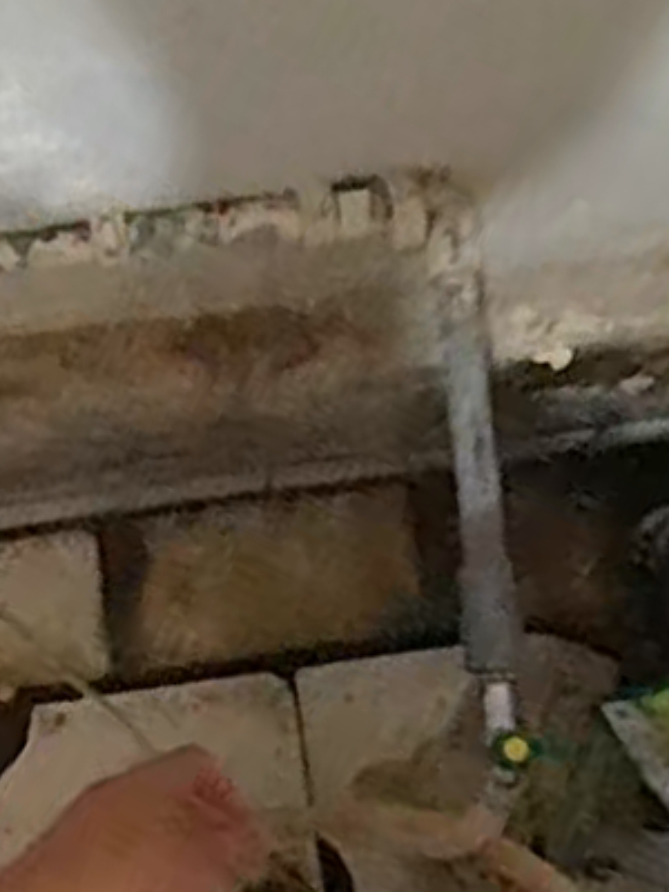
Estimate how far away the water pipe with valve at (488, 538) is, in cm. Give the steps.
Opposite edges: (450, 250), (505, 771)
Real span ≈ 26.8 cm
Apparent span = √((505 - 450)² + (771 - 250)²) = 524 px
Focal length ≈ 1480 px
Distance = focal length × real span / apparent span = 1480 × 26.8 / 524 = 75.7 cm
